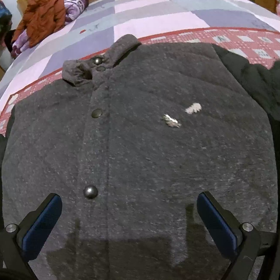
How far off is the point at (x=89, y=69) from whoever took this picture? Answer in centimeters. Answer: approx. 21.6 cm
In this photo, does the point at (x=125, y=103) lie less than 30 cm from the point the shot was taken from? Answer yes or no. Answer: yes
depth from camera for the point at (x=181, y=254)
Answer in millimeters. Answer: approx. 84 mm
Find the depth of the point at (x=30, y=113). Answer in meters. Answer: approx. 0.222 m
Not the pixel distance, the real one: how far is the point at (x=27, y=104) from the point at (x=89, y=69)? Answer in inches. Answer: approx. 6.8 in
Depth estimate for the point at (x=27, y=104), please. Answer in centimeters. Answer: approx. 23.3 cm
